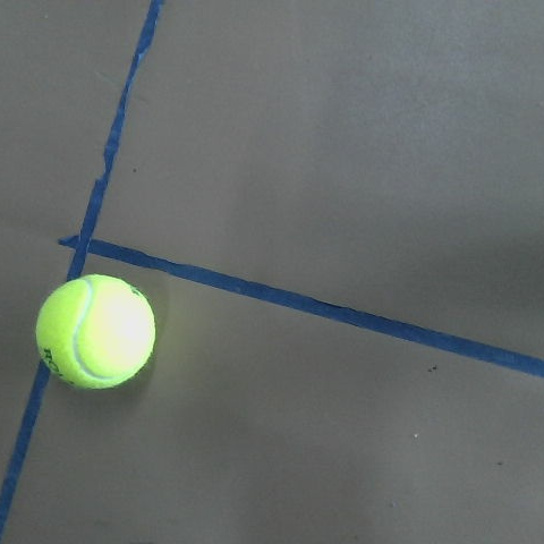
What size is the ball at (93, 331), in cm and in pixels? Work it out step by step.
Actual span: about 6.6 cm
Edges: (35, 331), (154, 331)
Apparent span = 154 - 35 = 119 px
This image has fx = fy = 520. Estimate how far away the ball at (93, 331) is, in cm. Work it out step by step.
Depth = focal length * actual span / apparent span = 520 * 6.6 / 119 = 28.8 cm
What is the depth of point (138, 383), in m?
0.349
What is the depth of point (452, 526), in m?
0.311
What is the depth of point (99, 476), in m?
0.347
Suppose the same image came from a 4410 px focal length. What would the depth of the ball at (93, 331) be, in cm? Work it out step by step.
Depth = focal length * actual span / apparent span = 4410 * 6.6 / 119 = 244.6 cm
